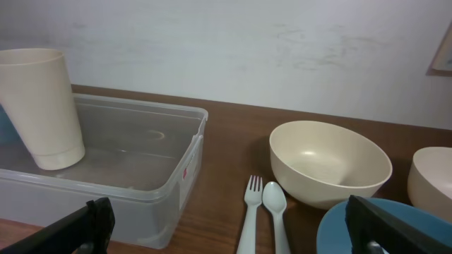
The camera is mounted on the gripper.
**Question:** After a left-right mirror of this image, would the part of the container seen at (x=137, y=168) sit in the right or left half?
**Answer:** Right

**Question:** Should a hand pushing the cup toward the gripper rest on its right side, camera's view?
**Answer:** No

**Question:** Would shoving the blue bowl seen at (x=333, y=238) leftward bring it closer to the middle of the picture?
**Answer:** Yes

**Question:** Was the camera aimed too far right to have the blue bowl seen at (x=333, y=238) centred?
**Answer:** No

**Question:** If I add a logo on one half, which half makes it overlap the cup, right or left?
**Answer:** Left

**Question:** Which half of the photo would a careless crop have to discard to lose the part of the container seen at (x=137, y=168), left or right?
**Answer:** Left

